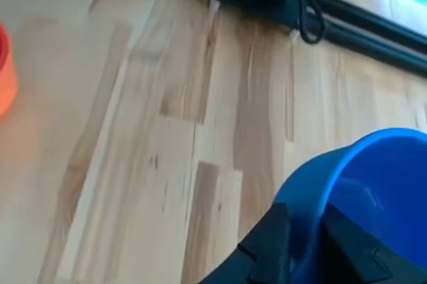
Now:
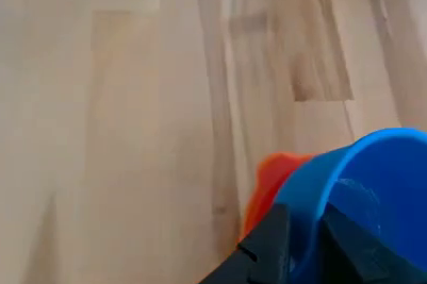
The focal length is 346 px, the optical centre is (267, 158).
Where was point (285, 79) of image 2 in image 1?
[158, 98]
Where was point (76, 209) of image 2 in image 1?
out of view
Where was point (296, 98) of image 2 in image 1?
[161, 112]
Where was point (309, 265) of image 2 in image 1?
on the gripper
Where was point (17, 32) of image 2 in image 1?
out of view
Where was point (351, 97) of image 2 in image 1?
[202, 122]
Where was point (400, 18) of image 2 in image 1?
[259, 84]
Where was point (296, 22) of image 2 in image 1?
[181, 65]
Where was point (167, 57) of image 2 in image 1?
[74, 60]
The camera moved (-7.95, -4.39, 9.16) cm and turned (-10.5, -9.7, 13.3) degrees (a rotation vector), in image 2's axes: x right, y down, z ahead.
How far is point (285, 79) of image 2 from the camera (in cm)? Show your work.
Same point in image 1: (158, 98)
Lens distortion: small
With the camera's turn undone = (158, 98) rotated by (10.5, 9.7, -13.3) degrees = (198, 55)
Shift in x = 198 - 285 = -87 px
Pixels from centre = 198 - 267 = -69 px
Depth = (focal length * move right - pixels from centre * move ahead) / shift = (346 * (-7.95) - (-69) * 9.16) / (-87) = (-2750.7 - (-632.04)) / (-87) = -2118.66 / (-87) = 24.4 cm
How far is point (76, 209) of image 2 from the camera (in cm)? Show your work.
Same point in image 1: out of view, so can't triangulate
Depth by eye: about 19.3 cm
